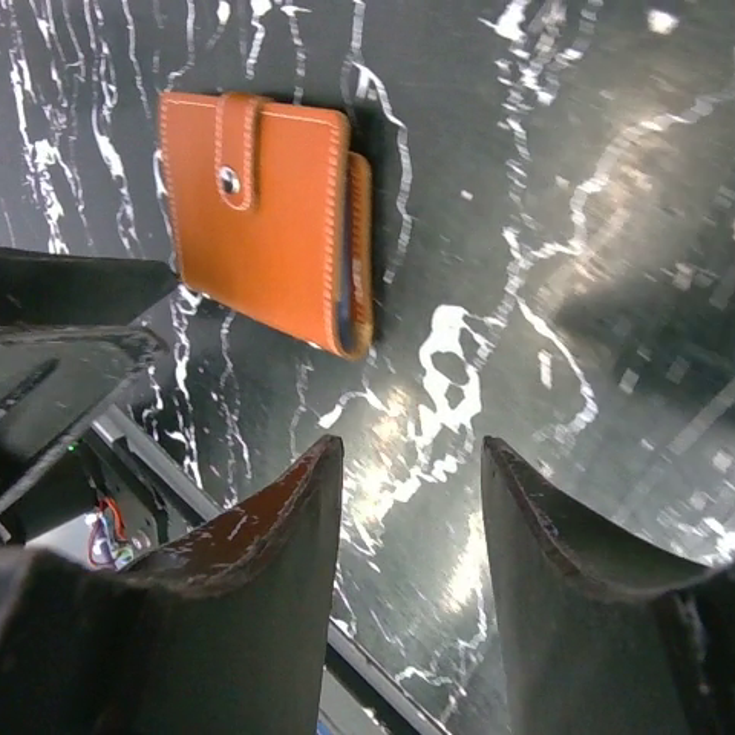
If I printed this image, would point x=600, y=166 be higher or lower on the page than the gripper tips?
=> Higher.
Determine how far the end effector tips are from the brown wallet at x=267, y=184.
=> 11.1 cm.
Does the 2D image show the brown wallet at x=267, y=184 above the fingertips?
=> Yes.
